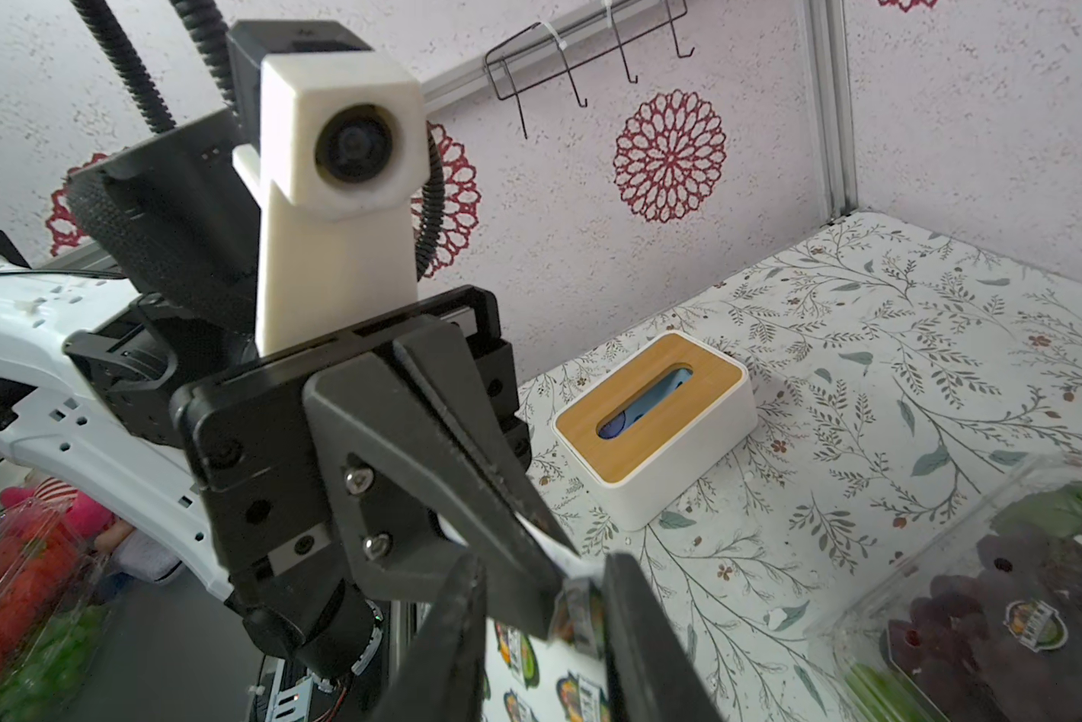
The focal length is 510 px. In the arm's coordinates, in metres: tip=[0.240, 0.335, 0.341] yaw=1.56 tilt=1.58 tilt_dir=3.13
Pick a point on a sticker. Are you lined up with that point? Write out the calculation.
Sticker: at (1035, 621)
Going straight down, the gripper lands at: (576, 638)
Offset right in the image ≈ 0.167 m
Offset up in the image ≈ 0.099 m
Image right, in the arm's axes = (cos(yaw), sin(yaw)) = (cos(1.56), sin(1.56)) = (0.011, 1.000)
Image up, in the arm's axes = (-sin(yaw), cos(yaw)) = (-1.000, 0.011)
Move = offset right × image right + offset up × image up = 0.167 × (0.011, 1.000) + 0.099 × (-1.000, 0.011) = (-0.097, 0.168) m
New position = tip + move = (0.240, 0.335) + (-0.097, 0.168) = (0.143, 0.503) m
Length of the move = √((-0.097)² + 0.168²) = 0.194 m
Lined up (within 0.02 m)? 0.194 ≥ 0.02, so no
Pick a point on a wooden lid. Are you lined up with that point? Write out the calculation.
Wooden lid: at (614, 457)
Going straight down, the gripper lands at: (576, 638)
Offset right in the image ≈ -0.032 m, after correcting for the viewing angle (in raw pixels, the point is right of the landing spot)
Offset up in the image ≈ 0.300 m
Image right, in the arm's axes = (cos(yaw), sin(yaw)) = (cos(1.56), sin(1.56)) = (0.011, 1.000)
Image up, in the arm's axes = (-sin(yaw), cos(yaw)) = (-1.000, 0.011)
Move = offset right × image right + offset up × image up = -0.032 × (0.011, 1.000) + 0.300 × (-1.000, 0.011) = (-0.300, -0.029) m
New position = tip + move = (0.240, 0.335) + (-0.300, -0.029) = (-0.060, 0.306) m
Length of the move = √((-0.300)² + (-0.029)²) = 0.301 m
Lined up (within 0.02 m)? 0.301 ≥ 0.02, so no
